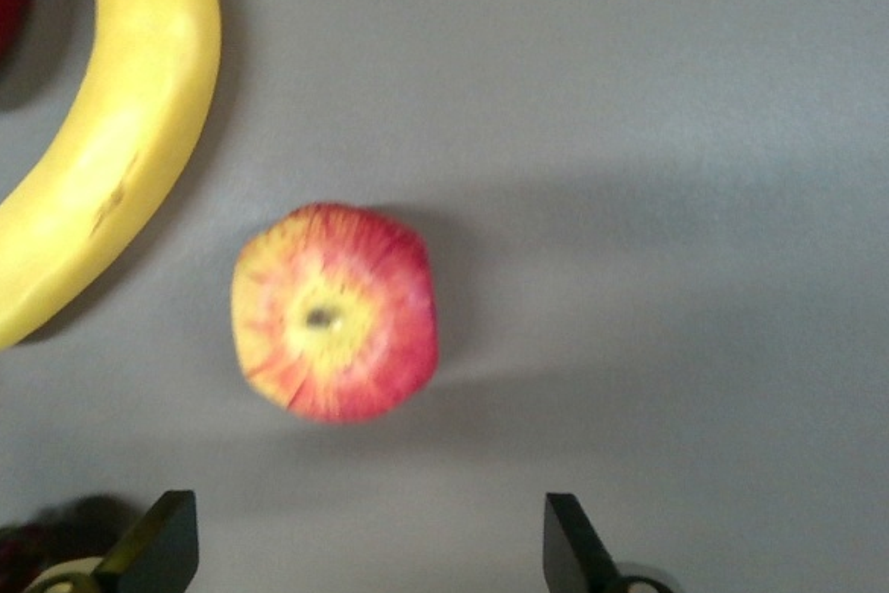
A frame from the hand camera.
1. Which answer, left or right, is the true side of the gripper where the banana sits in the camera view?
Left
2. Measuring the banana's sideways offset from the gripper along the camera's left-to-right axis, is it negative or positive?
Negative
3. Using screen coordinates where y increases downward, is the dy needed to move a cursor from the banana to the apple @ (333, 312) negative or positive?
Positive
